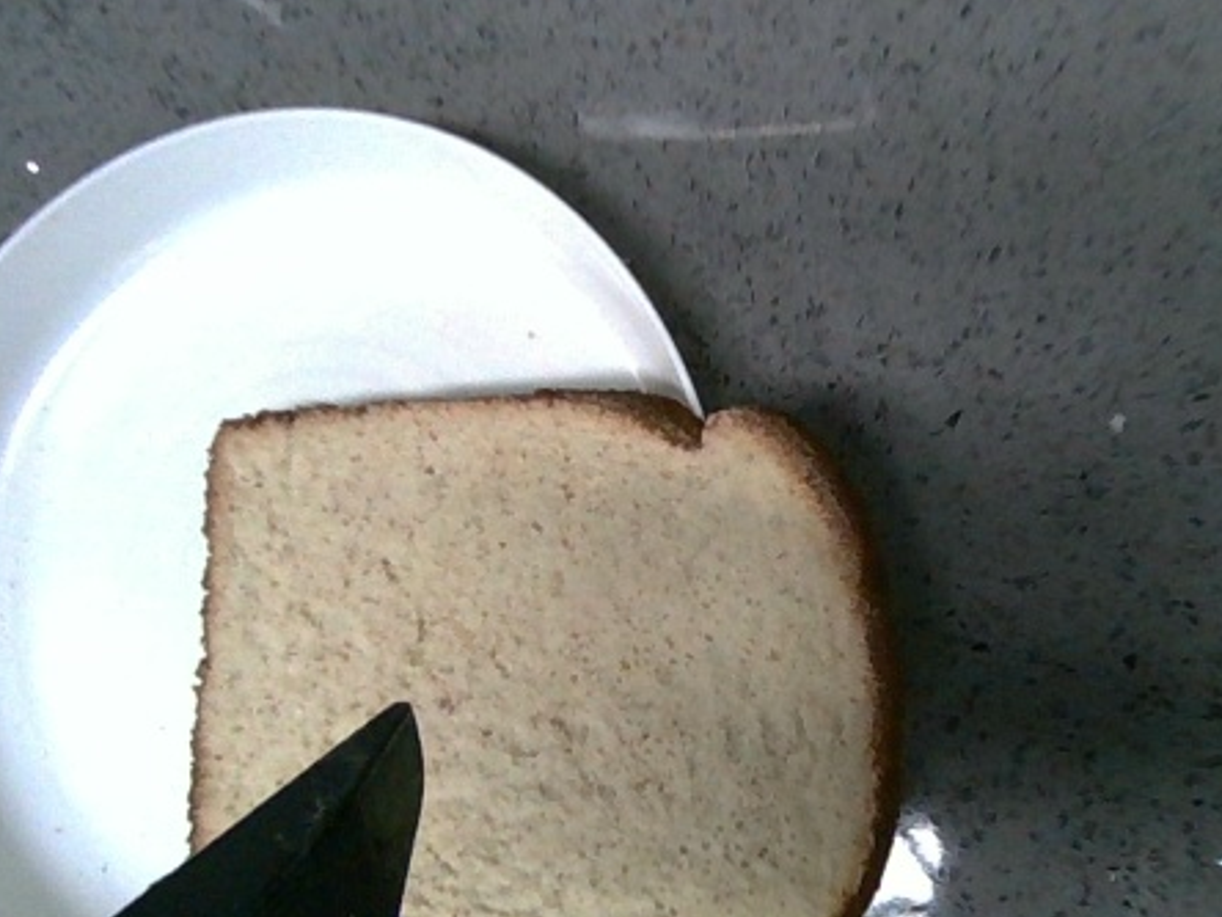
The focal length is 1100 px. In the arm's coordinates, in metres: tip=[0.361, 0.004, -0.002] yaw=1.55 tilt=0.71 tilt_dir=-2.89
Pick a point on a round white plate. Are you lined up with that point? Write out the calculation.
Round white plate: at (282, 257)
Spot straight below the gripper: (911, 709)
Gap right in the image ≈ -0.131 m
Gap up in the image ≈ 0.087 m
Image right, in the arm's axes = (cos(yaw), sin(yaw)) = (cos(1.55), sin(1.55)) = (0.021, 1.000)
Image up, in the arm's axes = (-sin(yaw), cos(yaw)) = (-1.000, 0.021)
Move = gap right × image right + gap up × image up = -0.131 × (0.021, 1.000) + 0.087 × (-1.000, 0.021) = (-0.090, -0.129) m
Target = tip + move = (0.361, 0.004) + (-0.090, -0.129) = (0.271, -0.125) m
Length of the move = √((-0.090)² + (-0.129)²) = 0.157 m
Lined up (within 0.02 m)? 0.157 ≥ 0.02, so no
